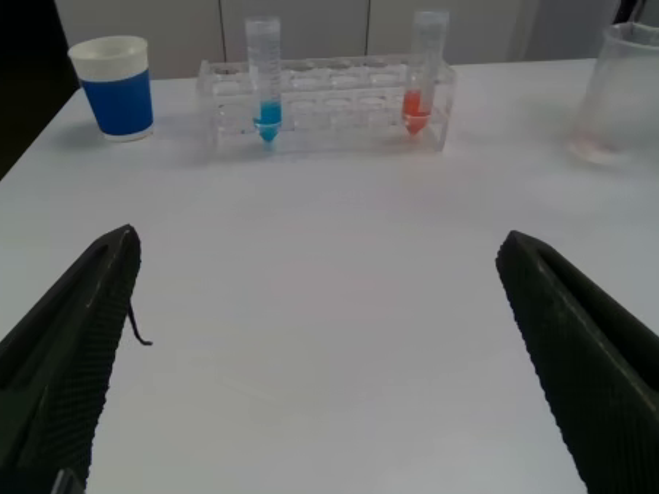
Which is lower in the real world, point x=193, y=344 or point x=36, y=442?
Point x=193, y=344.
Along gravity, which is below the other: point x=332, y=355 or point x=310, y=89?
Point x=332, y=355.
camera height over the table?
22.5 centimetres.
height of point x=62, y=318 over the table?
16.4 centimetres.
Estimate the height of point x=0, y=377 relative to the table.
16.5 centimetres.
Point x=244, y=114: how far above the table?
4.1 centimetres.
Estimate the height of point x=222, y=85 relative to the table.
6.3 centimetres.
